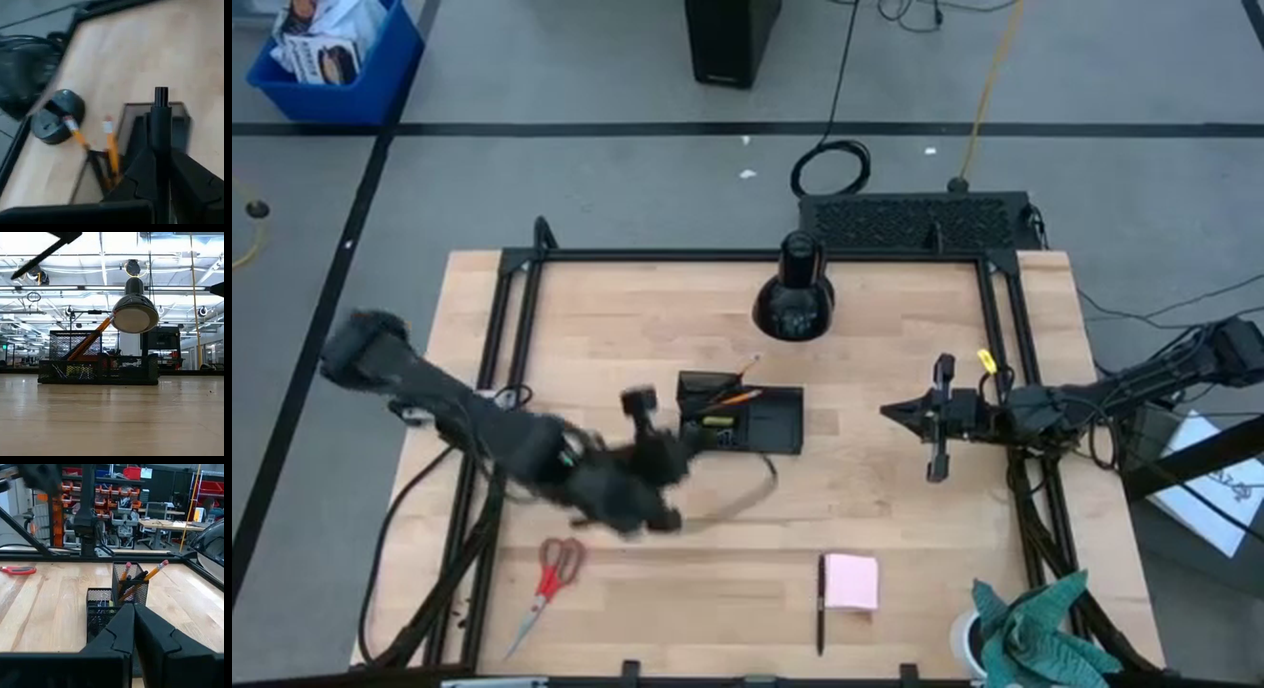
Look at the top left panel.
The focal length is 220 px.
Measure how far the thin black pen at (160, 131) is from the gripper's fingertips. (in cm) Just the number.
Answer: 1.5
